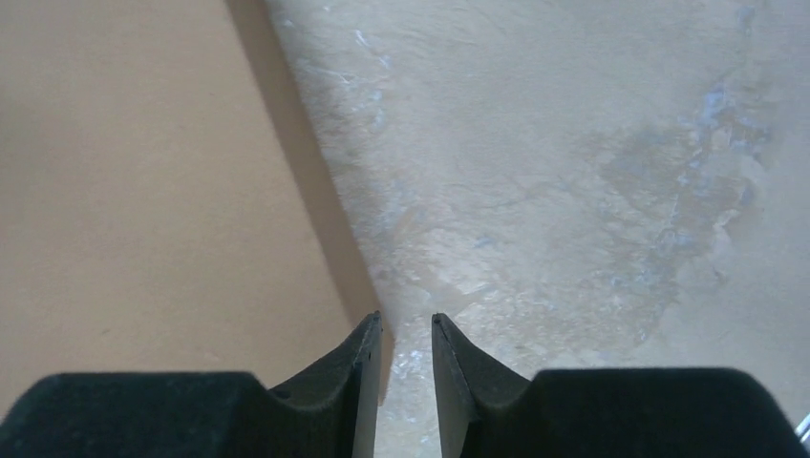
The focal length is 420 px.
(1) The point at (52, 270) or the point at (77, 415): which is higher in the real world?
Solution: point at (77, 415)
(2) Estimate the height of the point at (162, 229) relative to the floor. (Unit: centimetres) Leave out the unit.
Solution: 6.4
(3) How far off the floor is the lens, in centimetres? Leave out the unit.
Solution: 22.8
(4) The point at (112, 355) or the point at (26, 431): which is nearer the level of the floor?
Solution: point at (112, 355)
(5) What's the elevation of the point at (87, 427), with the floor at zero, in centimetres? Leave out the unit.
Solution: 19.7
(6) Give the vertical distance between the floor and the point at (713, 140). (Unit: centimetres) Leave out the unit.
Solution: 0.0
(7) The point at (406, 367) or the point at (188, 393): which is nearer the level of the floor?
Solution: point at (406, 367)
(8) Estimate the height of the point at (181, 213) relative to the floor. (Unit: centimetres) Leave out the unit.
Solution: 6.4
